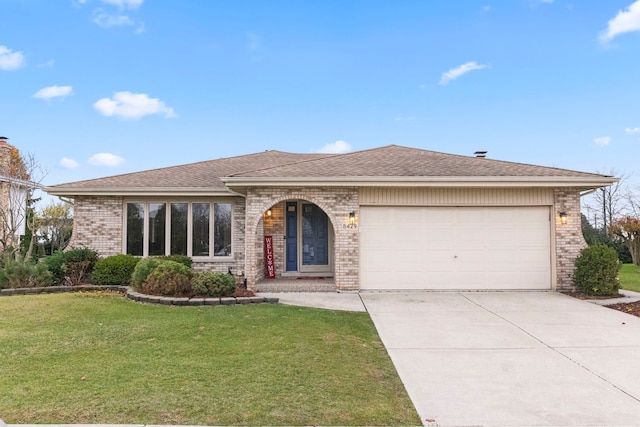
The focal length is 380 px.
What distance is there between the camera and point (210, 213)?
11.4 m

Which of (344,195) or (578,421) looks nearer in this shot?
(578,421)

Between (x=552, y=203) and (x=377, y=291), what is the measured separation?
200 inches

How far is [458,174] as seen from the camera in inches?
378

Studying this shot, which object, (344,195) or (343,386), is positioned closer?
(343,386)

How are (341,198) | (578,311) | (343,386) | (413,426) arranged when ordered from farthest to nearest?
(341,198)
(578,311)
(343,386)
(413,426)

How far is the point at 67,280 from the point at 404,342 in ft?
29.8

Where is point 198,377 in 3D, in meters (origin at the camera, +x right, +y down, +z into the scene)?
(-1.28, 1.73, 4.03)

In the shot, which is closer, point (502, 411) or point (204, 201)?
point (502, 411)

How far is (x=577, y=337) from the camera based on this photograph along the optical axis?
586 centimetres

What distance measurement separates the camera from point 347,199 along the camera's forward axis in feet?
32.3

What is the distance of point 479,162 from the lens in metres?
11.0

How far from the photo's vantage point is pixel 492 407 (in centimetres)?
349

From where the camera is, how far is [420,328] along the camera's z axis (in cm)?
636

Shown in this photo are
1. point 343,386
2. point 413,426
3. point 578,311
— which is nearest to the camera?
point 413,426

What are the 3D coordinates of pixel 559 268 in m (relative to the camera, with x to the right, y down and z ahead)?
(6.17, 1.42, 9.83)

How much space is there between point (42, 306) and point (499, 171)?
10842 mm

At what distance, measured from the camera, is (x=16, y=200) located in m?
13.8

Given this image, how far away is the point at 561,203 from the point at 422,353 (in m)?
7.19

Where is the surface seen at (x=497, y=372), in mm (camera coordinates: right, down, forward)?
(2050, 1836, 4402)

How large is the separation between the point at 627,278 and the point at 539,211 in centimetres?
649

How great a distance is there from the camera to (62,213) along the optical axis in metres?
20.5

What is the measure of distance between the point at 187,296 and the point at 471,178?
23.8 ft
